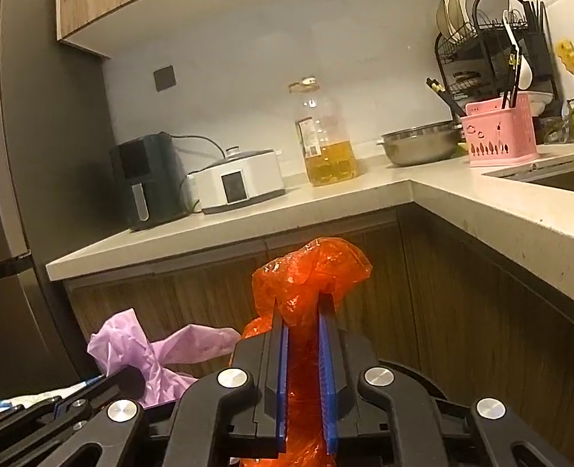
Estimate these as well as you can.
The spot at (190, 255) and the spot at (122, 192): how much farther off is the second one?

0.296 metres

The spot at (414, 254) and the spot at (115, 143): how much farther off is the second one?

0.589 metres

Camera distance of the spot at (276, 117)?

1.274 metres

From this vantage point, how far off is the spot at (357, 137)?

1.259 metres

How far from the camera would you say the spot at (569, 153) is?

0.557 metres

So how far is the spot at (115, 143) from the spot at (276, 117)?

0.678 metres

